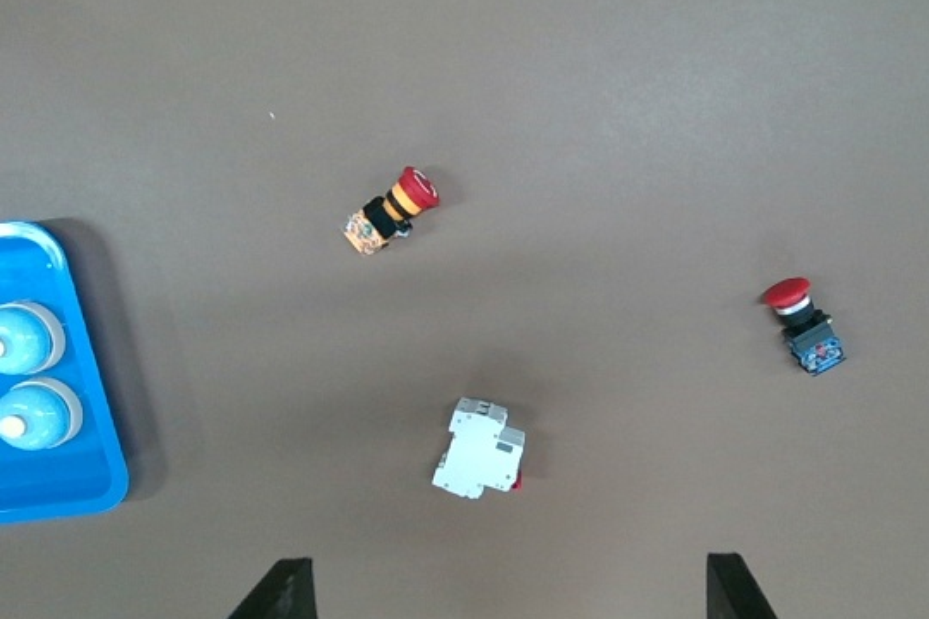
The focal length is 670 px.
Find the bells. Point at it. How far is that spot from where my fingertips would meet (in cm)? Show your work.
Where the fingertips would meet: at (510, 568), depth ≈ 16.4 cm
Bells: at (23, 337), depth ≈ 55.8 cm
Forward = object depth - fingertip depth = 55.8 - 16.4 = 39.4 cm
Right of the fingertips ≈ -43.9 cm
Down from the fingertips ≈ -5.0 cm
Total distance = √(forward² + right² + down²) = √(39.4² + (-43.9)² + (-5.0)²) = 59.2 cm
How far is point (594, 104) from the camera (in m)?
0.54
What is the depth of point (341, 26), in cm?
52.9
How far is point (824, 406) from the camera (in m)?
0.59
